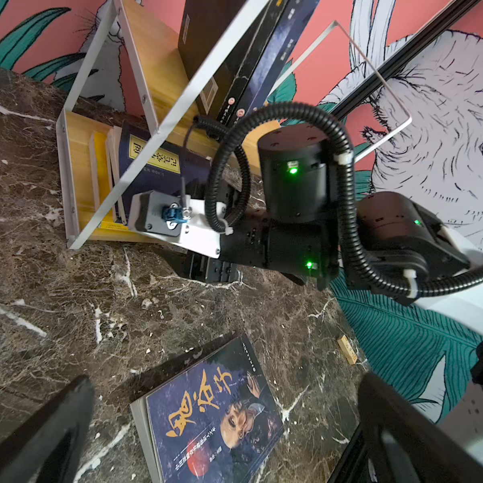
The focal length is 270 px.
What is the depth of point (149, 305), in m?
0.38
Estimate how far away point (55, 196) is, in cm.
36.5
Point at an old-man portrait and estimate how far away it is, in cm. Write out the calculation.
Position in the image: (239, 422)
Edges: (234, 448), (269, 390)
Size in the image = sqrt((269 - 234)^2 + (448 - 390)^2) = 68 px
Physical size ≈ 9.7 cm
Depth = focal length * physical size / size in the image = 270 * 9.7 / 68 = 38.5 cm
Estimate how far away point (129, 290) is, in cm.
37.1
